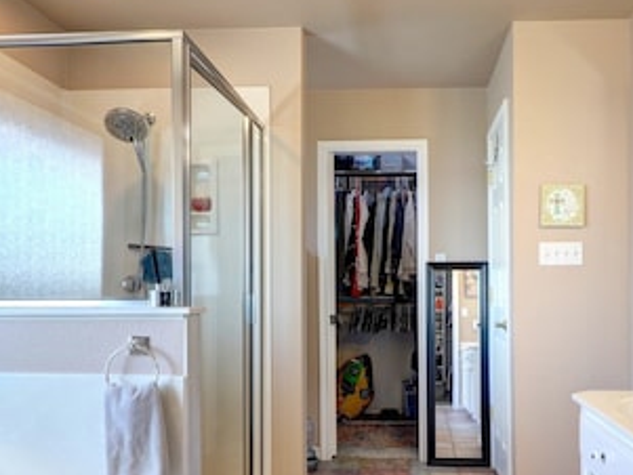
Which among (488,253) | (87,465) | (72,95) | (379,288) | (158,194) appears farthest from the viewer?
(379,288)

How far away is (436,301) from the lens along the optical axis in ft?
11.5

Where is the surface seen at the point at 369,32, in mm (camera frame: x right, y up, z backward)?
(291, 1037, -2867)

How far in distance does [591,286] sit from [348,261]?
218 centimetres

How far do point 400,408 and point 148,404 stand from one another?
3.17m

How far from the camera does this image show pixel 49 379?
179cm

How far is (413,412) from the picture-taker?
4248 millimetres

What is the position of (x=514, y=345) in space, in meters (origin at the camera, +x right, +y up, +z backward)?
(0.99, -0.54, -2.56)

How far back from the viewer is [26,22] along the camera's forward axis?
8.91 ft

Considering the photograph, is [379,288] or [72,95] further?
[379,288]

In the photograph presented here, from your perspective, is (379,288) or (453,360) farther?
(379,288)

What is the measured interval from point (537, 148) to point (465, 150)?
41.7 inches

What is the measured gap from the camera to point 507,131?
275 cm

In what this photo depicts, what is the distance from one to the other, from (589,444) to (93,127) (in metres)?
2.42

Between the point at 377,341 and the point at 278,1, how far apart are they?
283 cm

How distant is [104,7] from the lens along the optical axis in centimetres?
274

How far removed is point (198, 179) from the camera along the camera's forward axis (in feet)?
7.44

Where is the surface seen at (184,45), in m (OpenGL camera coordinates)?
(-0.42, 0.63, -1.92)

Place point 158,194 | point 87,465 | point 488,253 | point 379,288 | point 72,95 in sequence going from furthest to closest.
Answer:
point 379,288
point 488,253
point 72,95
point 158,194
point 87,465

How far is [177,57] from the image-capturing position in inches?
75.3

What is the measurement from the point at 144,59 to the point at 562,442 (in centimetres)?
254

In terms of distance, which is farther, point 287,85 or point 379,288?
point 379,288

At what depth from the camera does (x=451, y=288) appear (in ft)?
11.5
